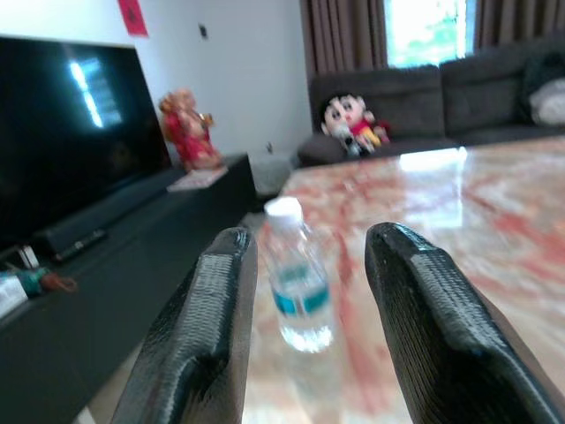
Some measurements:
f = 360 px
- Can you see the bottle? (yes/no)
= yes
